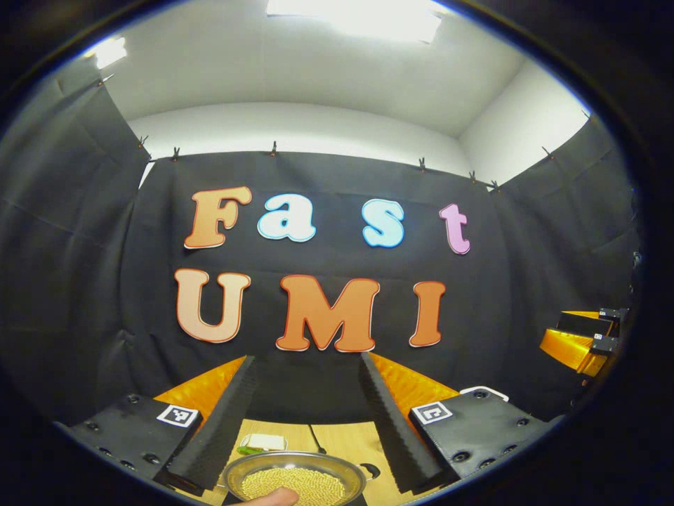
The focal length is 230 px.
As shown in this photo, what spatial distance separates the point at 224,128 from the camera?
175.0cm

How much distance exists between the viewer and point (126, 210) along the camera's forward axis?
0.638 meters

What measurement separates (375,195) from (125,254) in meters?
1.112

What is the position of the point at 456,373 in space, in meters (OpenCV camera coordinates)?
(0.536, 0.567, 0.712)

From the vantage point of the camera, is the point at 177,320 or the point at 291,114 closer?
the point at 177,320

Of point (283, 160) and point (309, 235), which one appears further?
point (283, 160)

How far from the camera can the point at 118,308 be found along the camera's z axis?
49.2 cm

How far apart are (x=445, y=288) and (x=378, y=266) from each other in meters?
0.303

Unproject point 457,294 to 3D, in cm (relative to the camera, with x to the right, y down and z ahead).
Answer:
(50.3, 18.6, 80.5)

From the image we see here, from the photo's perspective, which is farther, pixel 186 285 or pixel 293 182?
pixel 293 182

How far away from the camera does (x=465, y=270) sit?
2.785ft

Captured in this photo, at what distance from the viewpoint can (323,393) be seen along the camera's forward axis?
627mm

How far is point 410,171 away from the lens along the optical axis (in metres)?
1.044

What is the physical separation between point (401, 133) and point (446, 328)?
2289 mm

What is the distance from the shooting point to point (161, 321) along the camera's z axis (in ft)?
1.949

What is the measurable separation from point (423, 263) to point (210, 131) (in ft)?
7.780

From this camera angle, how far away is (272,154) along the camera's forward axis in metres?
0.994
